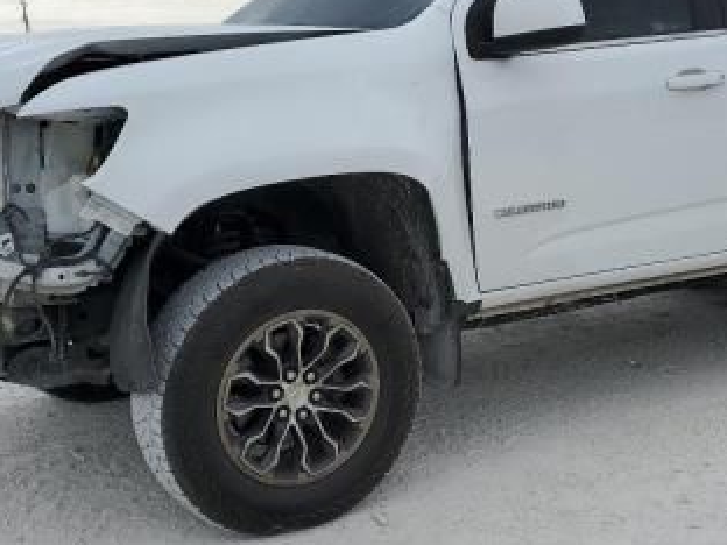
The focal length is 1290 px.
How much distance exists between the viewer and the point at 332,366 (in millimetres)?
3988

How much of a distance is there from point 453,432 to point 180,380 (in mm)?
1439

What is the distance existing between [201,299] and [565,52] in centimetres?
156

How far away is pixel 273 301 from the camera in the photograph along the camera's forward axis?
3.82m

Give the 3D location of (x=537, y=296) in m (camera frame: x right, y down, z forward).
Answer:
(0.60, 0.09, 4.47)

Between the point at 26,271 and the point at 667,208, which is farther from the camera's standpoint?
the point at 667,208

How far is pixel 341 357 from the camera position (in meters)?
4.00

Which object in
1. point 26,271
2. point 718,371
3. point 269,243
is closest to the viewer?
point 26,271

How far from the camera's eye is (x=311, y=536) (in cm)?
395

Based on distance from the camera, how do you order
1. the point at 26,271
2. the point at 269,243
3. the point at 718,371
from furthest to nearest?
the point at 718,371, the point at 269,243, the point at 26,271

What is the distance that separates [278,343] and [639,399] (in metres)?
1.81

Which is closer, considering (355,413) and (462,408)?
(355,413)

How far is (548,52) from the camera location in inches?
172

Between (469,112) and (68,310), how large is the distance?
1.40 m

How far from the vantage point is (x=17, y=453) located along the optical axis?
16.2ft

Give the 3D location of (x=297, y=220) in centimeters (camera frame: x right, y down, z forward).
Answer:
(-22, -18, 445)

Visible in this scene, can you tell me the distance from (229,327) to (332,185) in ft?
2.27

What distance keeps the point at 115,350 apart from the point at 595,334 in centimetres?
308

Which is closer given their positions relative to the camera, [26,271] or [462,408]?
[26,271]

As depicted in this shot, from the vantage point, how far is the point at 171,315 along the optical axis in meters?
3.83

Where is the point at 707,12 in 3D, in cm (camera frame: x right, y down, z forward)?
(131, -100, 483)

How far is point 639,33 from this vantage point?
4641 mm

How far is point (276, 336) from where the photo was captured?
392cm
